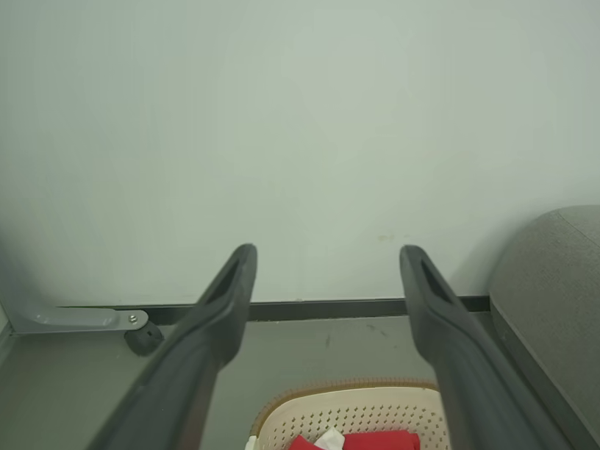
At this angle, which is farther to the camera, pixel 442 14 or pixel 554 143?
pixel 554 143

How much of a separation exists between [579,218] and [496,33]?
340mm

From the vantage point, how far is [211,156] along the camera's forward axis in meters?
0.555

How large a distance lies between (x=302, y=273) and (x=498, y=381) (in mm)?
635

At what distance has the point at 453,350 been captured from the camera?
2.96 inches

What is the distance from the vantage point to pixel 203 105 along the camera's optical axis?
1.694 feet

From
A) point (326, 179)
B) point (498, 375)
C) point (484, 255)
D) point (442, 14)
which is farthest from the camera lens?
point (484, 255)

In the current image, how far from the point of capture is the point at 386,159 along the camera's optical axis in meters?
0.587

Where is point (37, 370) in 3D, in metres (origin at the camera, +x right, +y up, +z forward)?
(-0.442, -0.245, 0.605)

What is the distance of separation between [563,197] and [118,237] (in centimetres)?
83.4

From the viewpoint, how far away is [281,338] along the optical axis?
2.322 ft

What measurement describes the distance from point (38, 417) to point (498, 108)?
2.866 feet

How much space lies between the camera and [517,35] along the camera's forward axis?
50.3cm

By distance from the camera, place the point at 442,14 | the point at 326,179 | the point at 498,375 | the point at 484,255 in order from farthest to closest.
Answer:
the point at 484,255 → the point at 326,179 → the point at 442,14 → the point at 498,375

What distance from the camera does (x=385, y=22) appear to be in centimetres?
48.1

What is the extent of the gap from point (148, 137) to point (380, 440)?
0.558 meters

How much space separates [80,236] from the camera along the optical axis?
1.956ft

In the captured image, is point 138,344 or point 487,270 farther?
point 487,270

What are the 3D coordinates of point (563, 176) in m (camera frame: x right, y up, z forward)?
(0.510, 0.096, 0.639)

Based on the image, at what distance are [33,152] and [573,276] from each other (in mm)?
830

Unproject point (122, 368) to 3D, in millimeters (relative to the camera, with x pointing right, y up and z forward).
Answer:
(-308, -251, 624)

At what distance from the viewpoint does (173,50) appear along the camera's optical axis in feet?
1.563
